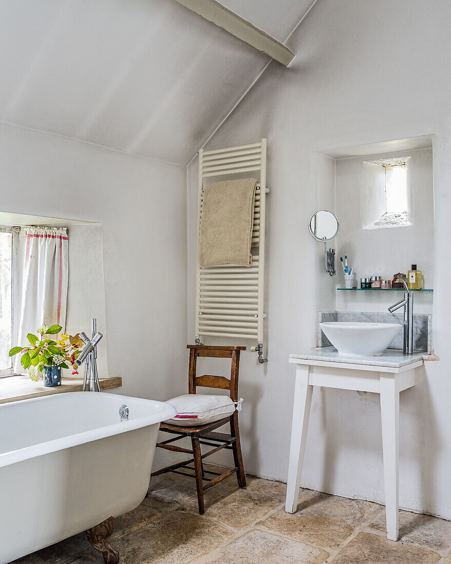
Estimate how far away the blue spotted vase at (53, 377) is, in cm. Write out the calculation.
Edge pixels: (52, 365), (52, 386)
Actual size ≈ 11.7 cm
Size in pixels = 386 − 365 = 21 px
Focal length ≈ 510 px
Distance from the camera = focal length × actual size ÷ size in pixels = 510 × 11.7 ÷ 21 = 284.1 cm
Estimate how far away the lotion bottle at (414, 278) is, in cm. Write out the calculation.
Edge pixels: (413, 264), (414, 289)
Actual size ≈ 14.2 cm
Size in pixels = √((414 − 413)² + (289 − 264)²) = 25 px
Distance from the camera = focal length × actual size ÷ size in pixels = 510 × 14.2 ÷ 25 = 289.7 cm
